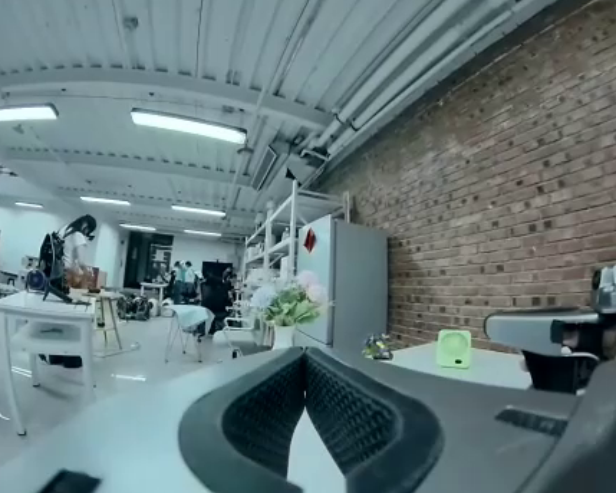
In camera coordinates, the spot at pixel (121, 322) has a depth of 10.8 feet.
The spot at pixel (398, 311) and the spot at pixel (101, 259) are 20.5 feet apart.
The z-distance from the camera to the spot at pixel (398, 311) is 5.1 feet.
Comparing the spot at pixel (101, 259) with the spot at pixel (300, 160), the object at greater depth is the spot at pixel (101, 259).
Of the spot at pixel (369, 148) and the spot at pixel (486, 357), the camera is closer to the spot at pixel (486, 357).
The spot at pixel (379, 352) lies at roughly 2.2 feet from the camera.
